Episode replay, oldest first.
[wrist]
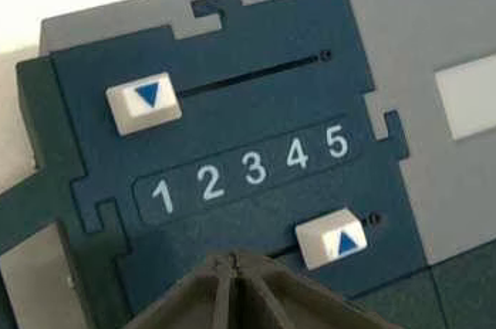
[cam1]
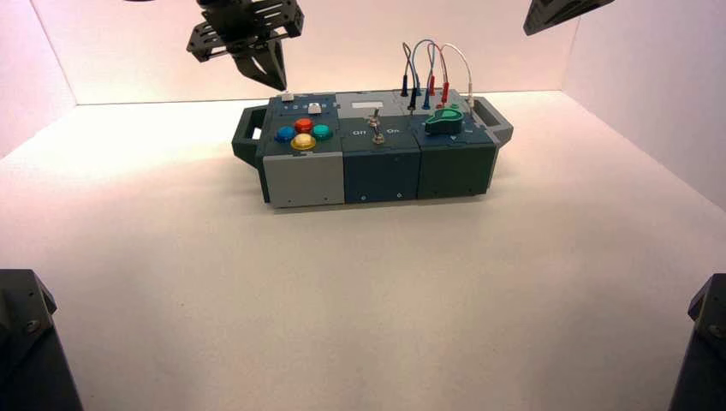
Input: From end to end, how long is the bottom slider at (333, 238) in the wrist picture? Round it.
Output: I'd guess 2cm.
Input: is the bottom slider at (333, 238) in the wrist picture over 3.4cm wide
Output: No.
